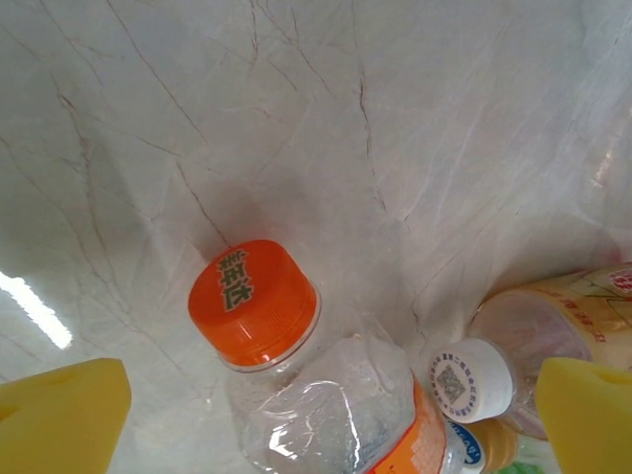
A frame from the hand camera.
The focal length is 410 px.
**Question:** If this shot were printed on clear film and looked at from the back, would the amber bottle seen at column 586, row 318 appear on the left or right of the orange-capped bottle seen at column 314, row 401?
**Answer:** left

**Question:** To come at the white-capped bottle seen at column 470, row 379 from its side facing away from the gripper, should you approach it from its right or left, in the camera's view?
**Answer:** right

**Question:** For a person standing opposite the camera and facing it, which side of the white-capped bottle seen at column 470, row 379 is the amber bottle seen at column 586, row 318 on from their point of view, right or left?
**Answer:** left

